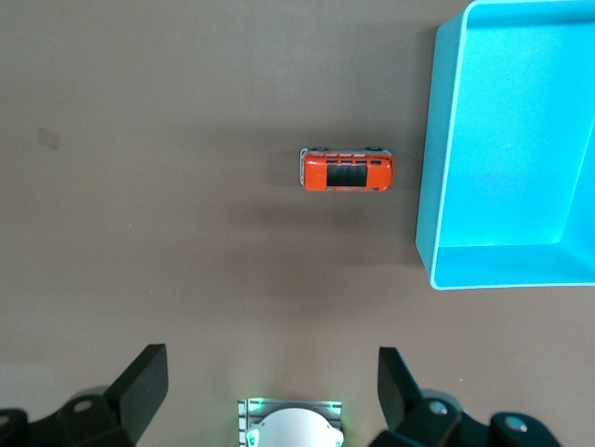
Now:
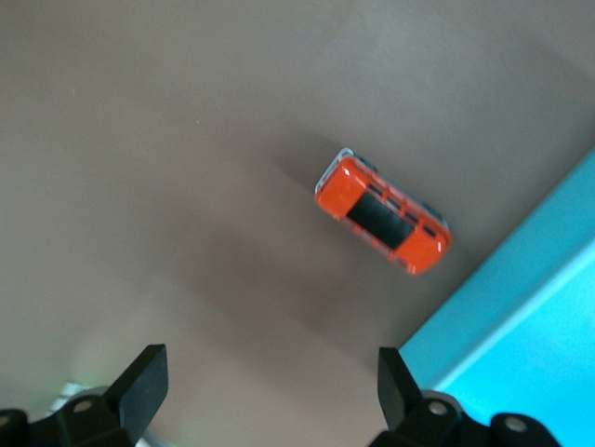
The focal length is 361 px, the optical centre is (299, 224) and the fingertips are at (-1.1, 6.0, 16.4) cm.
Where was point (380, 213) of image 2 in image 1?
[342, 172]
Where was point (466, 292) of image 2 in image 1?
[424, 178]
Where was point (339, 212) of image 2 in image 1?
[322, 186]
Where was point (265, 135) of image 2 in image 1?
[253, 172]
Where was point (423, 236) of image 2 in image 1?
[374, 167]
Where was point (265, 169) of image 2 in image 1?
[266, 191]
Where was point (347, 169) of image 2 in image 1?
[310, 160]
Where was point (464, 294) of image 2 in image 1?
[424, 180]
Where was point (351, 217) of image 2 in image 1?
[330, 185]
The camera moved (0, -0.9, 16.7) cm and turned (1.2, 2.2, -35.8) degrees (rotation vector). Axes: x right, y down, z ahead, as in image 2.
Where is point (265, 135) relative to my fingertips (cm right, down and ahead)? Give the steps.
Same point in image 1: (253, 172)
Lens distortion: small
With the camera's turn undone = (253, 172) rotated by (-1.2, -2.2, 35.8) degrees = (277, 158)
Shift in y = 158 - 135 = 23 px
Pixels from centre = 158 - 224 = -66 px
Depth = (focal length * move down - pixels from centre * move ahead) / shift = (361 * (-0.9) - (-66) * 16.7) / 23 = (-324.9 - (-1102.2)) / 23 = 777.3 / 23 = 33.8 cm
Right of the camera = (x - centre x) * depth / focal length = (265 - 299) * 33.8 / 361 = -3.2 cm
Down from the camera = (y - centre y) * depth / focal length = (135 - 224) * 33.8 / 361 = -8.3 cm
Offset = (right, down, depth) - fingertips = (-3.2, -8.3, 33.8) - (-1.1, 6.0, 16.4) = (-2.1, -14.3, 17.4) cm
Would the fingertips close on that exact spot? no
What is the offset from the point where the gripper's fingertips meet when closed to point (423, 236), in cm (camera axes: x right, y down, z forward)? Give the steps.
Same point in image 1: (374, 167)
Lens distortion: small
With the camera's turn undone = (374, 167) rotated by (-1.2, -2.2, 35.8) degrees = (377, 225)
Shift in x = 377 - 423 = -46 px
Pixels from centre = 377 - 299 = 78 px
Depth = (focal length * move right - pixels from centre * move ahead) / shift = (361 * 0 - 78 * 16.7) / (-46) = (0 - 1302.6) / (-46) = -1302.6 / (-46) = 28.3 cm
Right of the camera = (x - centre x) * depth / focal length = (423 - 299) * 28.3 / 361 = 9.7 cm
Down from the camera = (y - centre y) * depth / focal length = (236 - 224) * 28.3 / 361 = 0.9 cm
Offset = (right, down, depth) - fingertips = (9.7, 0.9, 28.3) - (-1.1, 6.0, 16.4) = (10.8, -5.1, 11.9) cm
Would the fingertips close on that exact spot? no
